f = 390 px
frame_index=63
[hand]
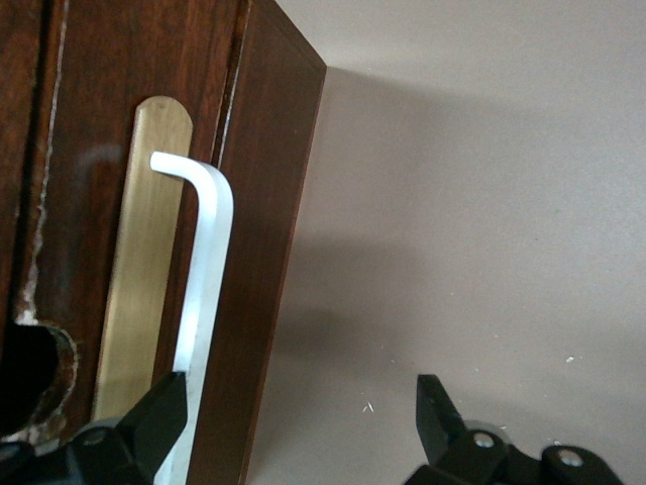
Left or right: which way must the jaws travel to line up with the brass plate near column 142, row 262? left
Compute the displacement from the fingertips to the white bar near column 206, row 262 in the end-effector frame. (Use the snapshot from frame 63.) left: 1.3 in, up: 2.3 in and back: 0.7 in
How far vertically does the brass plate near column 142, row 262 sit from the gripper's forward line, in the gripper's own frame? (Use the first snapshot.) up: 2.3 in
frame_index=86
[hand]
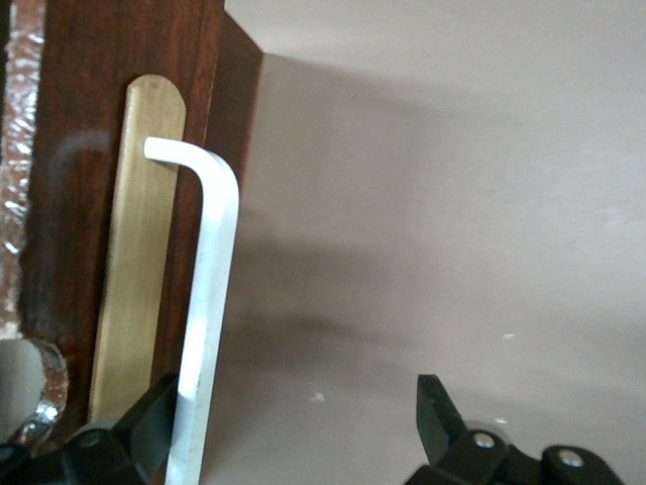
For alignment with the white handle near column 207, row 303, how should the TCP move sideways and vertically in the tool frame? left: 1.1 in and up: 1.8 in
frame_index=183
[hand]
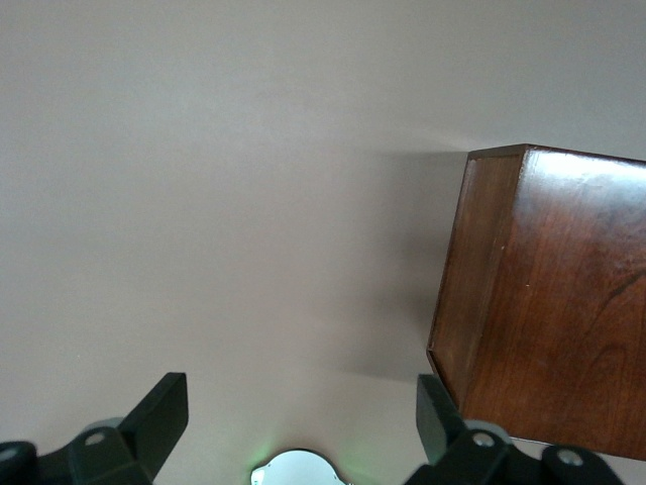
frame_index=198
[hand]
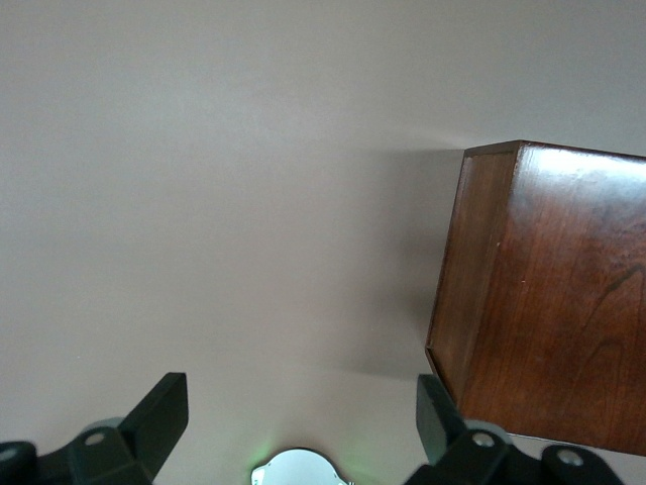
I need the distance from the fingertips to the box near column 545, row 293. 14.8 in
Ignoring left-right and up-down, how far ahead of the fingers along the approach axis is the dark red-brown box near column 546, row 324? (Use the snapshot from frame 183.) 10.9 in
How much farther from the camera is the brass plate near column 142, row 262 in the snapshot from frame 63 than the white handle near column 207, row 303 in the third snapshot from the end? 0.9 in
